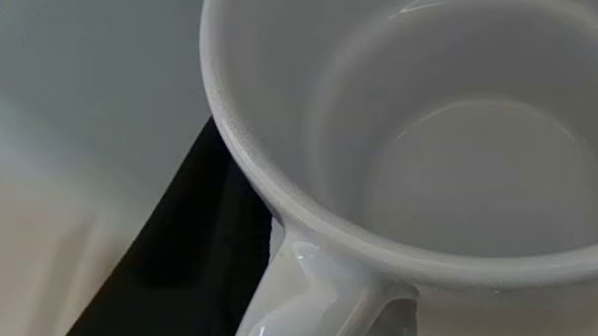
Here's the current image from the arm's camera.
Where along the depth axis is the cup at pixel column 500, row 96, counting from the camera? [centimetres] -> Around 12.9 cm.
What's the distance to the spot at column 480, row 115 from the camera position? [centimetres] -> 12.9 cm, roughly.
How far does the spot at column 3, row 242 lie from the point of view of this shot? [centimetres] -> Approximately 37.7 cm.
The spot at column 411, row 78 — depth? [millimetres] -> Maybe 128 mm.
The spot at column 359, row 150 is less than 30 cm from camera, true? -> Yep
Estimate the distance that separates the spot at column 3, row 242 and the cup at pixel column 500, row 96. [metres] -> 0.320 m
